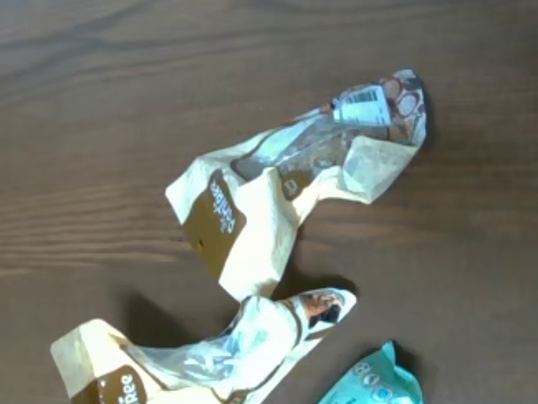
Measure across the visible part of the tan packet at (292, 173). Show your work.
Physical span ≈ 22.0 cm
Endpoints: (201, 254), (409, 70)
Apparent span = √((409 − 201)² + (254 − 70)²) = 278 px
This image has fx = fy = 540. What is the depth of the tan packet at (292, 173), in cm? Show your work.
Depth = focal length × physical span ÷ apparent span = 540 × 22.0 ÷ 278 = 42.7 cm
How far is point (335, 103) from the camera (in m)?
0.428
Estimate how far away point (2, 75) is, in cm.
60.4
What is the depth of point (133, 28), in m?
0.547
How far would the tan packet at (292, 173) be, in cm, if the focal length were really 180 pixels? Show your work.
Depth = focal length × physical span ÷ apparent span = 180 × 22.0 ÷ 278 = 14.2 cm
